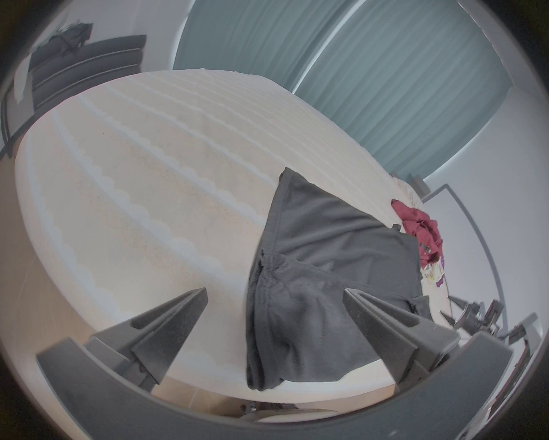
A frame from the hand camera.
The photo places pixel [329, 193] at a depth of twenty-nine centimetres.
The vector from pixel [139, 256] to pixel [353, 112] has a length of one hundred seventy-nine centimetres.
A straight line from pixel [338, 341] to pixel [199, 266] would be eighteen centimetres long.
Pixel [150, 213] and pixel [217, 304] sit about eleven centimetres from each other.
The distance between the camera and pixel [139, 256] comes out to ten centimetres.
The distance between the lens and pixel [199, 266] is twelve centimetres.
